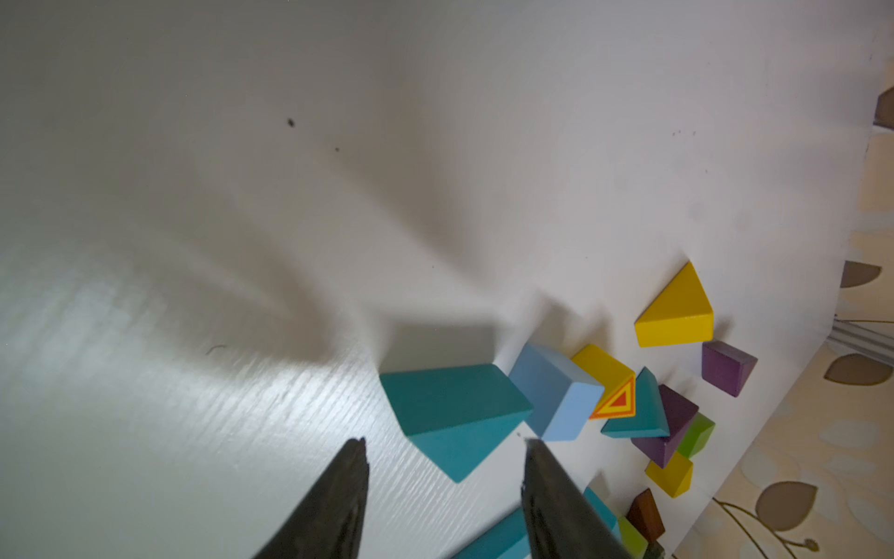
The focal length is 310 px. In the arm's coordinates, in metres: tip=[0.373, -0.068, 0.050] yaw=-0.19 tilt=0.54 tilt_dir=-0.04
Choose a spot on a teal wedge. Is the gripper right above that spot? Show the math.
Teal wedge: pixel (455, 416)
Spot straight below the gripper: (433, 435)
Gap right in the picture ≈ 0.010 m
Gap up in the picture ≈ 0.001 m
Picture right, in the arm's axes = (cos(yaw), sin(yaw)) = (cos(-0.19), sin(-0.19)) = (0.982, -0.189)
Picture up, in the arm's axes = (-sin(yaw), cos(yaw)) = (0.189, 0.982)
Move = gap right × picture right + gap up × picture up = 0.010 × (0.982, -0.189) + 0.001 × (0.189, 0.982) = (0.010, -0.001) m
Goal = tip + move = (0.373, -0.068) + (0.010, -0.001) = (0.383, -0.069) m
Length of the move = √(0.010² + (-0.001)²) = 0.010 m
Lined up (within 0.02 m)? 0.010 < 0.02, so yes
